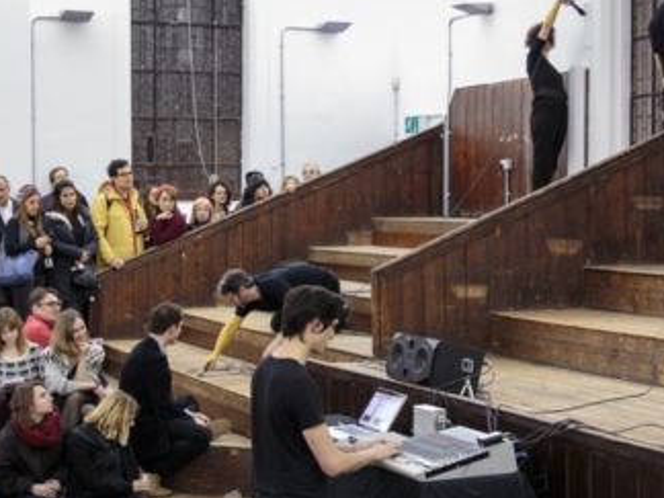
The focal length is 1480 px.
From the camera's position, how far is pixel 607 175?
29.5 ft

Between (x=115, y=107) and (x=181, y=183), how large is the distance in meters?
1.11

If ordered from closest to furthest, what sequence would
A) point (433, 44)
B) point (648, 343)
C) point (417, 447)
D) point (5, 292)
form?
1. point (417, 447)
2. point (648, 343)
3. point (5, 292)
4. point (433, 44)

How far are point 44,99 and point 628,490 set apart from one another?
10.5m

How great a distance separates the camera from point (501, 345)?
846 centimetres

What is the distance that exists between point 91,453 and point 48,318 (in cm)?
207

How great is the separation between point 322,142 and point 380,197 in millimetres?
3291

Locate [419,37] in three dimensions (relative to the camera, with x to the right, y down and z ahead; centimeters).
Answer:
(90, -218, 1530)

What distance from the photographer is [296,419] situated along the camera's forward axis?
5392mm

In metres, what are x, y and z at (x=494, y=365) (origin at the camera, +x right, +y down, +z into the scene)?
(0.89, 0.64, 8.06)

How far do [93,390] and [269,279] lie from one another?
128 centimetres

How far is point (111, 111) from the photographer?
15.3m

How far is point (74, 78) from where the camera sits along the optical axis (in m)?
15.1

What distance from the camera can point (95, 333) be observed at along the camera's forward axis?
11638 mm

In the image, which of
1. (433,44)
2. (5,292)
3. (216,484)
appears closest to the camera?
(216,484)

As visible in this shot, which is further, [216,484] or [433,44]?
[433,44]

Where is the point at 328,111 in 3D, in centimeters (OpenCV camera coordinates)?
(-3, -150, 1620)

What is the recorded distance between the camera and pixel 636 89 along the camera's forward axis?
39.4 feet

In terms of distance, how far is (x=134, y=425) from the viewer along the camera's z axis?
8.23m

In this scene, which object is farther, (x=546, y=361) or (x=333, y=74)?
(x=333, y=74)

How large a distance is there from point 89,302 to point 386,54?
5.88m

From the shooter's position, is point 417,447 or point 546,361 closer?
point 417,447

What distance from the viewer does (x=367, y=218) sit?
42.3 feet
